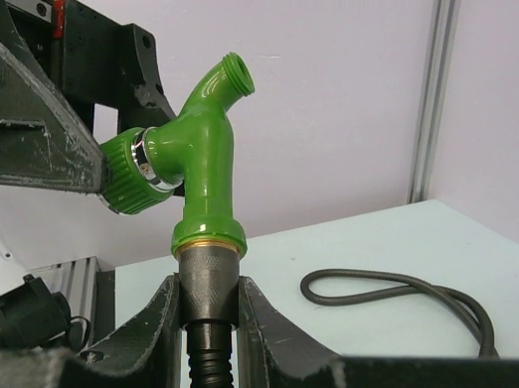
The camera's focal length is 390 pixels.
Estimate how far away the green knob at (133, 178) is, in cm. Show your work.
Physical span ≈ 3.5 cm
Edges: (111, 139), (149, 206)
Apparent span = √((149 − 111)² + (206 − 139)²) = 77 px
Depth = focal length × physical span ÷ apparent span = 390 × 3.5 ÷ 77 = 17.7 cm
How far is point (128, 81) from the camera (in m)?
0.232
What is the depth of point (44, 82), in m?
0.146
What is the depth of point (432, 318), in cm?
54.3
